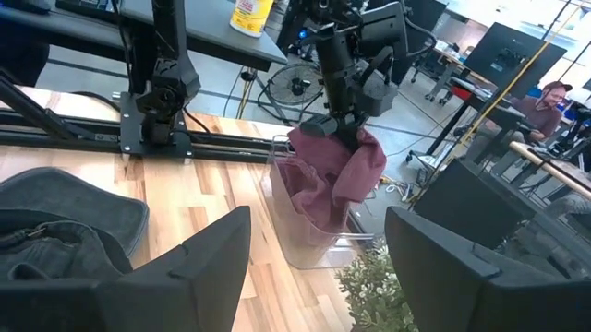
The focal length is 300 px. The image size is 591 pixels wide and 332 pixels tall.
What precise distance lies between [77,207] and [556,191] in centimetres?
363.7

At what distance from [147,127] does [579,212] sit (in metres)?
3.465

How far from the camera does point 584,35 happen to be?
3339 millimetres

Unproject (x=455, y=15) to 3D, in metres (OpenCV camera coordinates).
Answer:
(2.573, -2.425, 4.695)

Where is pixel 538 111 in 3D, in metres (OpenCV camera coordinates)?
(2.511, -0.583, 3.028)

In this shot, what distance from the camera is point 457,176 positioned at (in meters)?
2.232

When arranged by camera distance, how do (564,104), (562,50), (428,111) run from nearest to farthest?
1. (562,50)
2. (564,104)
3. (428,111)

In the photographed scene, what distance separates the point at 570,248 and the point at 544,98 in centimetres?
168.4

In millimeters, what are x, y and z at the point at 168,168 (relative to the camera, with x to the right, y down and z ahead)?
(-235, 0, 562)

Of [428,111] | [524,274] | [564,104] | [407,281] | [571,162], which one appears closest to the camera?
[524,274]

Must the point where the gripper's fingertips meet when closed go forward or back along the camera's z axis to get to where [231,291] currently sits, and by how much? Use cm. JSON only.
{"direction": "back", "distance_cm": 2.9}

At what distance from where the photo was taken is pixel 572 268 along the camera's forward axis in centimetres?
222.7

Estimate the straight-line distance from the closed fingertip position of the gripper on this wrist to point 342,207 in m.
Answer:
0.367

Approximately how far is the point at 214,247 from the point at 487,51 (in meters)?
3.244

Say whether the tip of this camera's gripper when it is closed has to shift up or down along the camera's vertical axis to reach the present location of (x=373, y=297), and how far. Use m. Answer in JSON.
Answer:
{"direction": "down", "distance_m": 0.118}

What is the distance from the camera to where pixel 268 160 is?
658 mm

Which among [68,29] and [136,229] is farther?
[68,29]

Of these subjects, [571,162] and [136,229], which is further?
[571,162]

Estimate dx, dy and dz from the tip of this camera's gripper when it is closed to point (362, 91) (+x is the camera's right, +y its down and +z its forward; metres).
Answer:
(0.093, -0.133, 0.340)

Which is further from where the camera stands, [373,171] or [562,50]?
[562,50]

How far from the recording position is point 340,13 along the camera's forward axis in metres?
0.414

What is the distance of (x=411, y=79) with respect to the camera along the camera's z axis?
5.541 meters

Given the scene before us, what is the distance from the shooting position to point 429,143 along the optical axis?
3.974 metres

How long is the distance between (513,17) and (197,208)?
5.175 metres

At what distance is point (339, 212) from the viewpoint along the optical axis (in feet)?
1.540

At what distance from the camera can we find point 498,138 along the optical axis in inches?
105.14

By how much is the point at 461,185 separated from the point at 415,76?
382.4 centimetres
